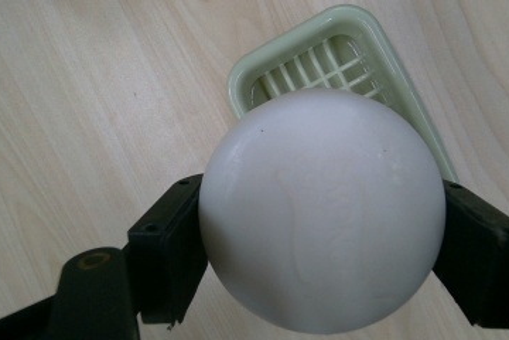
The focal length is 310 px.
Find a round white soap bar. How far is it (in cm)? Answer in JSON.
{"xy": [323, 201], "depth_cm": 7.0}
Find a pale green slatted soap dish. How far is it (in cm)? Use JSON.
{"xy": [332, 53], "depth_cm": 16.5}
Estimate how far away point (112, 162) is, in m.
0.19
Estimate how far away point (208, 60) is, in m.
0.19
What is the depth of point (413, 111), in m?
0.15
